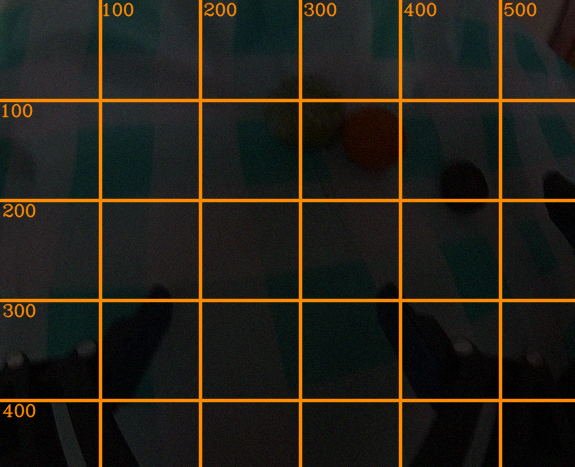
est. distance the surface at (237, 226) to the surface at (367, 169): 0.10 m.
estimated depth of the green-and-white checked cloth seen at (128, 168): 0.15 m.
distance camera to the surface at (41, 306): 0.10 m.
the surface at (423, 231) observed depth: 0.17 m.
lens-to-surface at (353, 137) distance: 0.17 m.
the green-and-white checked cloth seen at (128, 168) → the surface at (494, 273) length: 0.26 m.
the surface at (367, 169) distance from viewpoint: 0.19 m.
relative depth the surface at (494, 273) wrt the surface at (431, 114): -0.05 m.
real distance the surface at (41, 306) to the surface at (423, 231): 0.23 m.
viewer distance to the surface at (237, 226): 0.15 m.
